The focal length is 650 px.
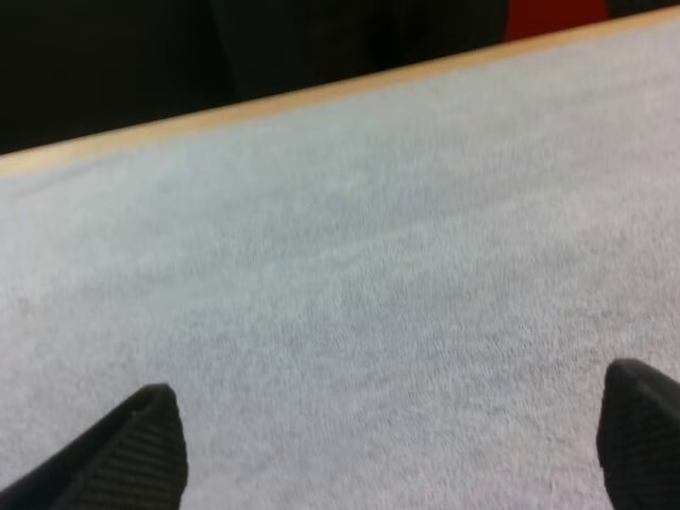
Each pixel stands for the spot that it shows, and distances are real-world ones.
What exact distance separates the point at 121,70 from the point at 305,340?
517mm

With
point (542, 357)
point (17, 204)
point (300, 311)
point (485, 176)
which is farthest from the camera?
point (17, 204)

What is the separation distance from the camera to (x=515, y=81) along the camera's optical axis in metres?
0.424

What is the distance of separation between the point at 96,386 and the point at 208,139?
0.206 m

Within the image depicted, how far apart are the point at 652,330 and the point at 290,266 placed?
0.165m

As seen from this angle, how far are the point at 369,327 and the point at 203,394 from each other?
0.075 meters

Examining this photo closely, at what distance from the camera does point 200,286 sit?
0.323 m

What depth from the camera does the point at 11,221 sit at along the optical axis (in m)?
0.404

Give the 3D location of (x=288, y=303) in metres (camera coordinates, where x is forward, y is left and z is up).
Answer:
(0.301, 0.031, -0.017)

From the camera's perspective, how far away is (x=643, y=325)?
0.840 feet

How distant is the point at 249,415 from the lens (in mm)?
255

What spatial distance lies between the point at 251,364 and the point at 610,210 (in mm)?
183

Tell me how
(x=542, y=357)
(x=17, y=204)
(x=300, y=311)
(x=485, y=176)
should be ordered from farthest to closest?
(x=17, y=204), (x=485, y=176), (x=300, y=311), (x=542, y=357)

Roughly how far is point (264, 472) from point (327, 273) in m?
0.107

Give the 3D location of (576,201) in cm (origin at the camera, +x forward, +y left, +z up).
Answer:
(32.1, -11.0, 3.2)

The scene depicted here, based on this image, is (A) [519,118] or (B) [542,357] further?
(A) [519,118]

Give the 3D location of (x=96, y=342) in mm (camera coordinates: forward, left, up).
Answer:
(306, 121, -36)

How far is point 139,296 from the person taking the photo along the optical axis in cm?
32.5

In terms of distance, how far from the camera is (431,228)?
325 mm

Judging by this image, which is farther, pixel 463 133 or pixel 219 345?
pixel 463 133

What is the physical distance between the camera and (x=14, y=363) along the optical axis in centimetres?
30.5

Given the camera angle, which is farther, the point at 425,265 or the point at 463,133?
the point at 463,133

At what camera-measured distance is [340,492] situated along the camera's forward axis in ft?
0.732
